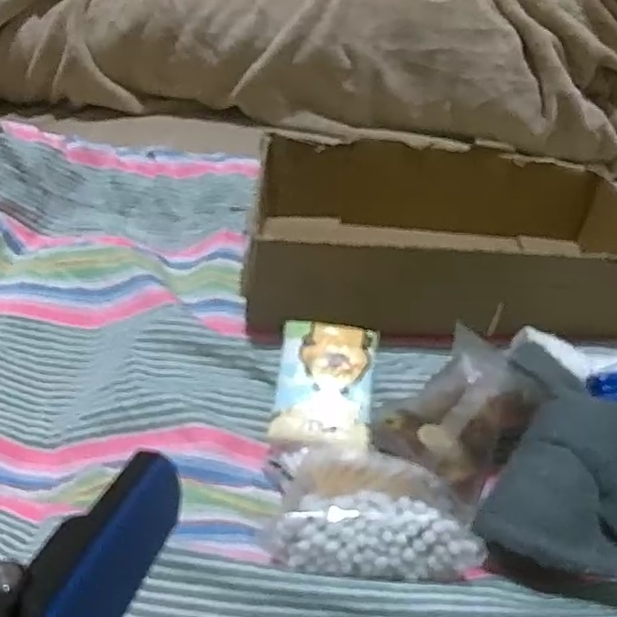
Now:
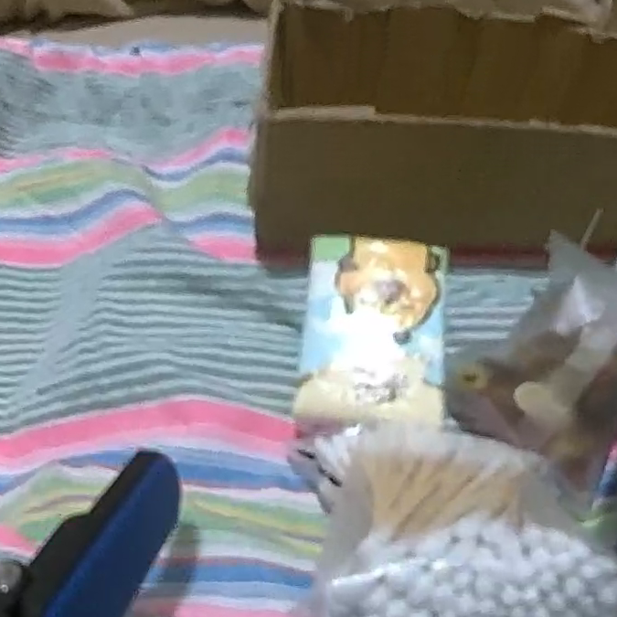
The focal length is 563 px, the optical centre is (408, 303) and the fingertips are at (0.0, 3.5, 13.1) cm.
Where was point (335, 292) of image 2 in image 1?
[298, 360]
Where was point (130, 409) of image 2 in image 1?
[152, 432]
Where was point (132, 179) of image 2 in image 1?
[151, 266]
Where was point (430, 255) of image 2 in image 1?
[365, 337]
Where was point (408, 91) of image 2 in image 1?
[366, 207]
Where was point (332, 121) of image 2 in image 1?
[303, 242]
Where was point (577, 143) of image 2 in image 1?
[477, 260]
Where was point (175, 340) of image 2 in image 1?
[186, 386]
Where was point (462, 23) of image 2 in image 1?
[410, 154]
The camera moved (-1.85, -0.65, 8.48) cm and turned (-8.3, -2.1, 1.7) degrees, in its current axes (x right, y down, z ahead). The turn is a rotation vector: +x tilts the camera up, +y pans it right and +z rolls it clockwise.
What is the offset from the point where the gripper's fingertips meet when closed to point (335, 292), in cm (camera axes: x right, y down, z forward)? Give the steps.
In image 1: (298, 360)
Lens distortion: too large to triangulate
Depth by eye ≈ 17.6 cm
Right of the camera = (x - centre x) * depth / focal length = (335 - 408) * 17.6 / 563 = -2.3 cm
Down from the camera = (y - centre y) * depth / focal length = (292 - 303) * 17.6 / 563 = -0.3 cm
Offset = (right, down, depth) - fingertips = (-2.3, -0.3, 17.6) - (0.0, 3.5, 13.1) = (-2.3, -3.8, 4.5) cm
Would the fingertips close on that exact spot? no
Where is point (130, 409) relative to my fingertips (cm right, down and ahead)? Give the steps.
In image 1: (152, 432)
Lens distortion: too large to triangulate
Depth by eye ≈ 16.7 cm
Right of the camera ≈ -9.2 cm
Down from the camera ≈ 3.5 cm
Offset = (right, down, depth) - fingertips = (-9.2, 3.5, 16.7) - (0.0, 3.5, 13.1) = (-9.2, 0.0, 3.6) cm
Would the fingertips close on that exact spot? no
